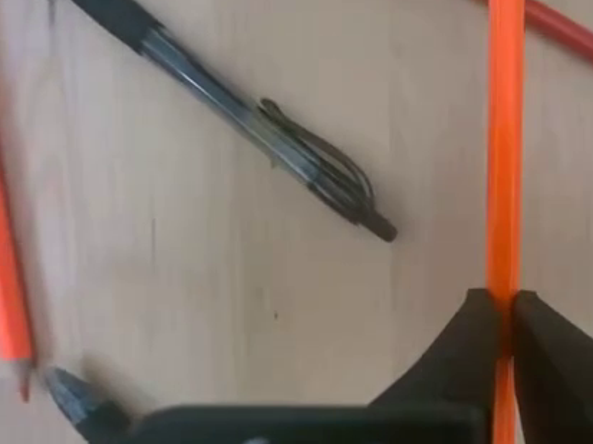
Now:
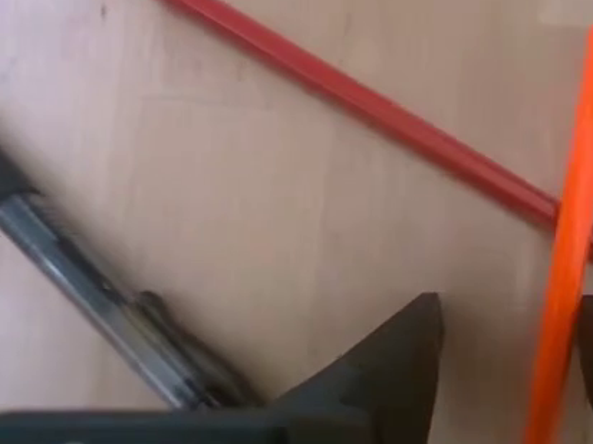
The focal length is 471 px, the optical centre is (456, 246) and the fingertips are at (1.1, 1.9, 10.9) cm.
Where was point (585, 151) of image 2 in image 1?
out of view
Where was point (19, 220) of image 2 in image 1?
[162, 49]
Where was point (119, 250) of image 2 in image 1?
[233, 69]
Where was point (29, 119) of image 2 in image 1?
out of view
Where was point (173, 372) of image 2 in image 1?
[298, 155]
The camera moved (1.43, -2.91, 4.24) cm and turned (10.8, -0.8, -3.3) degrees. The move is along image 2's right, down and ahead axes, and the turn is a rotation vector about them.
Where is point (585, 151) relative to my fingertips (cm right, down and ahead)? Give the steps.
In image 1: out of view, so can't triangulate
Depth by eye ≈ 10.2 cm
Right of the camera = (x − centre x) × depth ÷ focal length = (585 − 456) × 10.2 ÷ 471 = 2.8 cm
Down from the camera = (y − centre y) × depth ÷ focal length = (151 − 246) × 10.2 ÷ 471 = -2.1 cm
From the fingertips = (right, down, depth) − fingertips = (2.8, -2.1, 10.2) − (1.1, 1.9, 10.9) = (1.7, -4.0, -0.7) cm
Would closing now pinch that exact spot? no
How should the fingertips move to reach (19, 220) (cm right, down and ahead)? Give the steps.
In image 1: (162, 49)
Lens distortion: small
Corrected for the turn = (162, 49) rotated by (-10.8, 0.8, 3.3) degrees = (197, 133)
Shift in x = 197 − 19 = 178 px
Pixels from centre = 197 − 456 = -259 px
Depth = (focal length × move right − pixels from centre × move ahead) ÷ shift = (471 × 1.43 − (-259) × 4.24) ÷ 178 = (673.53 − (-1098.16)) ÷ 178 = 1771.69 ÷ 178 = 10.0 cm
Right of the camera ≈ -9.5 cm
Down from the camera ≈ -0.5 cm
From the fingertips = (right, down, depth) − fingertips = (-9.5, -0.5, 10.0) − (1.1, 1.9, 10.9) = (-10.6, -2.4, -0.9) cm
Would closing now pinch that exact spot? no
